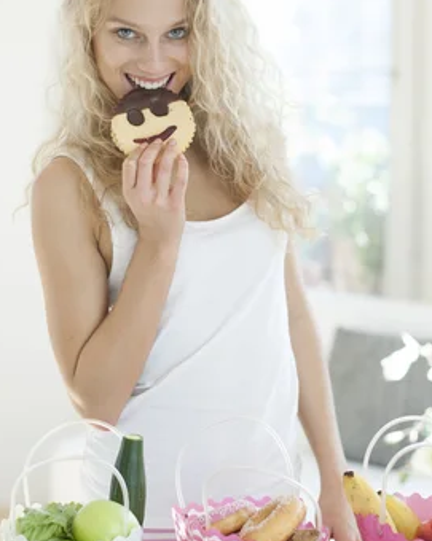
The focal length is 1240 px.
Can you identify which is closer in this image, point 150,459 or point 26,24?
point 150,459

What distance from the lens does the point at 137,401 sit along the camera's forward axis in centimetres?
156

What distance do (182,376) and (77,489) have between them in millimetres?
1902

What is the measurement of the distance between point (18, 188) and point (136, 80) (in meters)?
2.96

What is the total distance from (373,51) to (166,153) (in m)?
3.22

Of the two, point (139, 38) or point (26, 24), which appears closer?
point (139, 38)

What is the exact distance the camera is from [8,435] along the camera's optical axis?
14.9 feet

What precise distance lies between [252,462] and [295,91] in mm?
3169

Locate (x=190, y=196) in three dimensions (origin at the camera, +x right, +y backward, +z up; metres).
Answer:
(-0.03, -1.65, 0.10)

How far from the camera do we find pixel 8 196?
14.7 feet

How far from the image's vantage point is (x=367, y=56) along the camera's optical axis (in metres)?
4.56

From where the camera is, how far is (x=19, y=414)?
4.54 m

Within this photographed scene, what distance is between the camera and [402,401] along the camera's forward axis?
11.6 ft

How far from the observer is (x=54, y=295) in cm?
151

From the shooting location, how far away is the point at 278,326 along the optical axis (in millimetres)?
1615

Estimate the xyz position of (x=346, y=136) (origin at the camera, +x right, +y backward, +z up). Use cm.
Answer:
(48, -458, 50)

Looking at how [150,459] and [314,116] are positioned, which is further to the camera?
[314,116]

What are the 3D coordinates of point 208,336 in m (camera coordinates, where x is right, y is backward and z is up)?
(-0.01, -1.56, -0.08)

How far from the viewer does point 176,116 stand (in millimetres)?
1543

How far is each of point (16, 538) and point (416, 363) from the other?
2506 mm

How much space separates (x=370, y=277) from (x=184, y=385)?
315 cm
